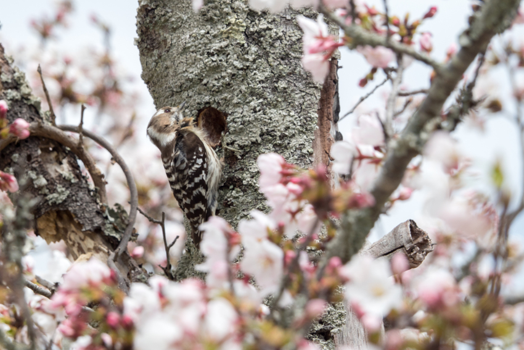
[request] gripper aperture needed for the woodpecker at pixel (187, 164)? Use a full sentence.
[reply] From the image, the width of the woodpecker at pixel (187, 164) is estimated at 0.050 m.
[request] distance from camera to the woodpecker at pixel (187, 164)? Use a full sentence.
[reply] The distance from the camera to the woodpecker at pixel (187, 164) is 0.643 m.
